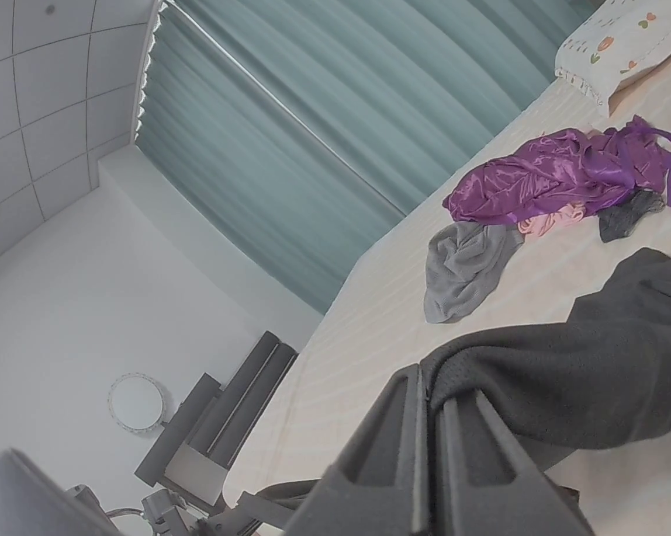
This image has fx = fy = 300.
**Question:** What depth would a depth sensor at the camera report for the spot at pixel (211, 114)? Reply in plain English.
**Answer:** The range from the camera to the spot at pixel (211, 114) is 2.19m.

**Question:** How far into the scene is the spot at pixel (429, 26), counting from the camera? Reply in plain English.
**Answer:** The spot at pixel (429, 26) lies at roughly 1.14m from the camera.

**Question:** How far away from the viewer does the spot at pixel (184, 232) sit? Reply in plain English.
**Answer:** The distance between the camera and the spot at pixel (184, 232) comes out to 2.92m.

**Question:** I need to know: is the spot at pixel (282, 279) over 6m from the camera? (yes/no)
**Answer:** no

**Question:** Please tell me the depth of the spot at pixel (157, 204) as seen from the camera. Reply in plain English.
**Answer:** Looking through the camera, the spot at pixel (157, 204) is about 2.88m away.

**Question:** I need to know if the spot at pixel (322, 143) is closer than 1.2m to the camera. (yes/no)
**Answer:** no

**Question:** Can you tell how far the spot at pixel (235, 119) is from the camera? Reply in plain English.
**Answer:** The range from the camera to the spot at pixel (235, 119) is 2.10m.

**Question:** distance from the spot at pixel (282, 279) to the spot at pixel (184, 232)? Reply in plain English.
**Answer:** distance from the spot at pixel (282, 279) to the spot at pixel (184, 232) is roughly 1.06m

